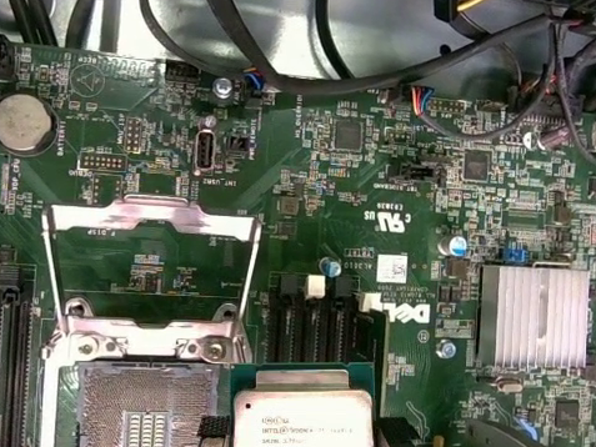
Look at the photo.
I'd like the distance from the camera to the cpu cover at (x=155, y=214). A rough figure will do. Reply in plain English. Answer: The cpu cover at (x=155, y=214) appears at a camera distance of 7 inches.
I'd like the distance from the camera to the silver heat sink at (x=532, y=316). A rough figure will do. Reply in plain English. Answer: The silver heat sink at (x=532, y=316) appears at a camera distance of 8 inches.
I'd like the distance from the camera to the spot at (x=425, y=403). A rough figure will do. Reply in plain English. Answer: The spot at (x=425, y=403) appears at a camera distance of 8 inches.
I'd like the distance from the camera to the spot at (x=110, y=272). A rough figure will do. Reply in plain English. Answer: The spot at (x=110, y=272) appears at a camera distance of 7 inches.
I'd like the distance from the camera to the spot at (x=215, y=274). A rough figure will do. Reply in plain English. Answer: The spot at (x=215, y=274) appears at a camera distance of 7 inches.
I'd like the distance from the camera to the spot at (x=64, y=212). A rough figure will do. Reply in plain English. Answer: The spot at (x=64, y=212) appears at a camera distance of 7 inches.
